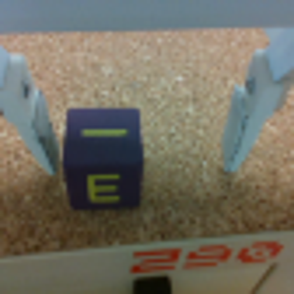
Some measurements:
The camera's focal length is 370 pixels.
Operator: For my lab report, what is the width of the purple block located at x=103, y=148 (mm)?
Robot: 33 mm
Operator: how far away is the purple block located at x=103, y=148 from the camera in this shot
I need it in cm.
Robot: 15.9 cm
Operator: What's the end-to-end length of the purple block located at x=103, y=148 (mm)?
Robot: 46 mm
